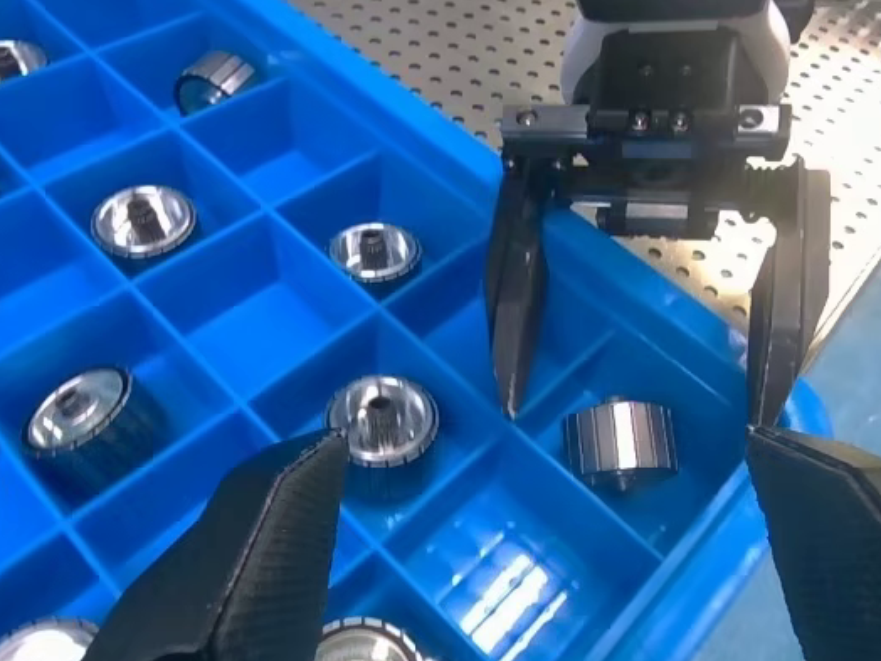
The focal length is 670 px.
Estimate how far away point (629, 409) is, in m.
0.206
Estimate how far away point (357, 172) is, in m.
0.243
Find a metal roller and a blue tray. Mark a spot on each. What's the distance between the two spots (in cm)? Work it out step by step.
Metal roller: pixel (619, 441), depth ≈ 20.3 cm
Blue tray: pixel (560, 604), depth ≈ 19.7 cm
Gap in the image plane ≈ 5.2 cm
Depth gap = 20.3 − 19.7 = 0.6 cm
Distance = √(gap in the image plane² + depth gap²) = √(5.2² + 0.6²) = 5.2 cm
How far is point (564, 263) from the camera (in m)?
0.213
